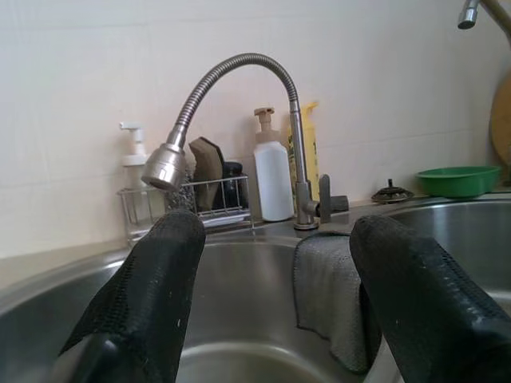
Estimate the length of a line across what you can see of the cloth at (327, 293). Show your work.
Actual span ~ 15.6 cm
Edges: (320, 232), (336, 358)
Span in the image = sqrt((336 - 320)**2 + (358 - 232)**2) = 127 px
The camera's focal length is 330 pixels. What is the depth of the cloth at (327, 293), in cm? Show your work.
Distance from the camera = focal length * actual span / span in the image = 330 * 15.6 / 127 = 40.5 cm
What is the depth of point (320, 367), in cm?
37.8
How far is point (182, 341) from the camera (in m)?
0.077
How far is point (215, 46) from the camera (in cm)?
55.4
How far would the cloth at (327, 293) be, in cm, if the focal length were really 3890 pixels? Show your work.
Distance from the camera = focal length * actual span / span in the image = 3890 * 15.6 / 127 = 477.8 cm
